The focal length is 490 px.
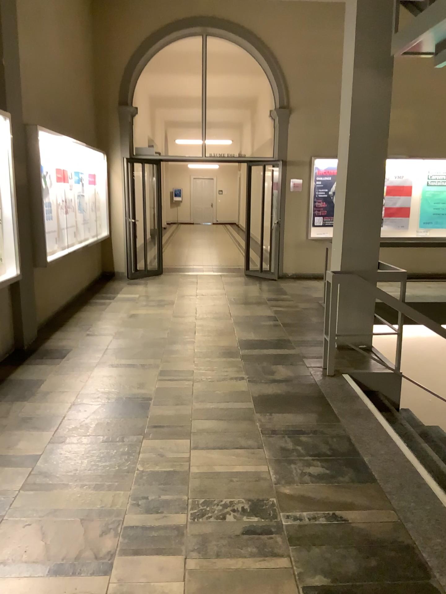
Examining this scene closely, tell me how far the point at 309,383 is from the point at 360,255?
48.3 inches

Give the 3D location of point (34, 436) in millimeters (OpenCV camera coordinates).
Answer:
(-1189, 927, 3143)

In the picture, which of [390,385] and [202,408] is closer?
[202,408]

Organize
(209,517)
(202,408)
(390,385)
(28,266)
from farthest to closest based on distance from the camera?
(28,266)
(390,385)
(202,408)
(209,517)

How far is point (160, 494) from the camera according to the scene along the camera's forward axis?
257cm

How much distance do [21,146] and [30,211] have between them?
0.59 meters

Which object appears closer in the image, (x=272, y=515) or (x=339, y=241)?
(x=272, y=515)

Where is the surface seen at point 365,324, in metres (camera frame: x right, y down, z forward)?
(1.29, 0.31, 4.46)

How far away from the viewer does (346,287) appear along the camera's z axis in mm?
4219

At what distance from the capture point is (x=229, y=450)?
3.03 meters

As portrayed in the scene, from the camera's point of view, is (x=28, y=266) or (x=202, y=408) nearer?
(x=202, y=408)

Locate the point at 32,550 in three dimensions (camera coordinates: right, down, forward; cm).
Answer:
(-83, 114, 217)

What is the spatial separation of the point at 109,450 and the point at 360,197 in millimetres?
3061

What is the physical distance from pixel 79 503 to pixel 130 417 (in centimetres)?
98

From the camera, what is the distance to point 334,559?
7.02ft

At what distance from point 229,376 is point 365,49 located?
9.52 ft

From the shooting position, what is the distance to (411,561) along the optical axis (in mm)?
2123

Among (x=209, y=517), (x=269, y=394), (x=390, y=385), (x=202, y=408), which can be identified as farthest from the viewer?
(x=390, y=385)

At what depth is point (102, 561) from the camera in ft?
6.88

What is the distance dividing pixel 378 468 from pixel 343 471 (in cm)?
21

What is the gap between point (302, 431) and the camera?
3.28 metres

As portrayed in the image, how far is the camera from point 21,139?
14.8 feet

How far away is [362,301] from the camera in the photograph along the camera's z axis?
4.31 m
